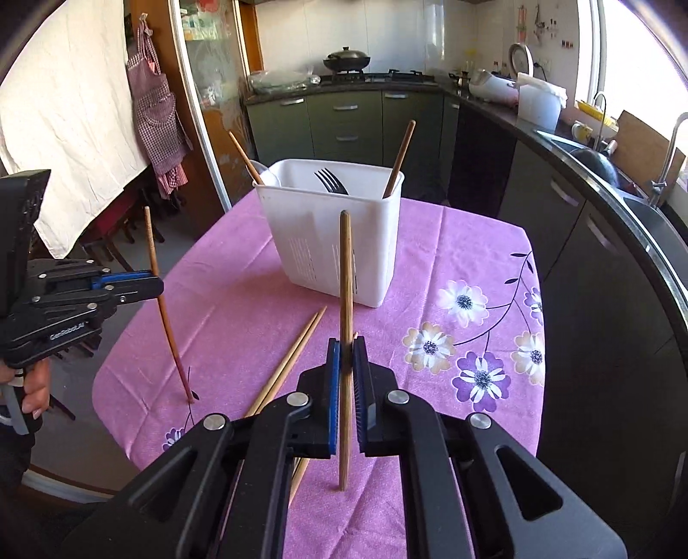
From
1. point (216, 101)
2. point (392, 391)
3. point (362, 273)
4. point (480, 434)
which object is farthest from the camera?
point (216, 101)

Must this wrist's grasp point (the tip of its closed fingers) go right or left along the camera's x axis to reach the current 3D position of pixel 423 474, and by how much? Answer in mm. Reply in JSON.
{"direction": "right", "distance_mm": 18}

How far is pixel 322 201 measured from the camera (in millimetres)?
224

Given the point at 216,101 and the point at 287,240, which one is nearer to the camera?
the point at 287,240

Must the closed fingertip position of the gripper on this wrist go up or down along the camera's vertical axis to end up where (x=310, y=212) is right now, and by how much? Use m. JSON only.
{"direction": "up", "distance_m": 0.103}

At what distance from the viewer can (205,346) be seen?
305 mm

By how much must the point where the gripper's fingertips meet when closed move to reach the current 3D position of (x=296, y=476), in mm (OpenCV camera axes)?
(-44, 145, 70)

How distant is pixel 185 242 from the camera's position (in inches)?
65.82

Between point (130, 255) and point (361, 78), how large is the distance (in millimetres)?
2241

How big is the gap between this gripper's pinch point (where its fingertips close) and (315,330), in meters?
0.19

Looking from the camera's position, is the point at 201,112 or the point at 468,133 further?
the point at 468,133

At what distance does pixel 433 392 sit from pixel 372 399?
0.20 m

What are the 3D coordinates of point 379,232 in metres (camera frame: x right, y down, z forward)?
(0.034, -0.045, 0.230)

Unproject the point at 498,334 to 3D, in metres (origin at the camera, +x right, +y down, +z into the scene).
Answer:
(0.193, 0.063, 0.283)

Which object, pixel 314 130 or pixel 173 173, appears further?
pixel 314 130

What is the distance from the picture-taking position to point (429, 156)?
163.3 centimetres

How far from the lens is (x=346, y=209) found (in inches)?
8.68

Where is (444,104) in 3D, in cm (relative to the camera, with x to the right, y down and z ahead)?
(65.2, -114.3, 131.1)

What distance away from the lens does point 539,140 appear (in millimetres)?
574

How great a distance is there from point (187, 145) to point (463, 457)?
1.50 m

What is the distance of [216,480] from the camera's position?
50 millimetres

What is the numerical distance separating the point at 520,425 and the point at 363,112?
5.684 feet

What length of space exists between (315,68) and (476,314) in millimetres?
2160

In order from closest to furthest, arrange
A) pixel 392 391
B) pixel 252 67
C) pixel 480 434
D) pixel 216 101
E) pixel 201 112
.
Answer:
pixel 480 434 → pixel 392 391 → pixel 201 112 → pixel 216 101 → pixel 252 67

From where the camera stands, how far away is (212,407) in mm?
252

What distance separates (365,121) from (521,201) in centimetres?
114.9

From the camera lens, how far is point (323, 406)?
80 millimetres
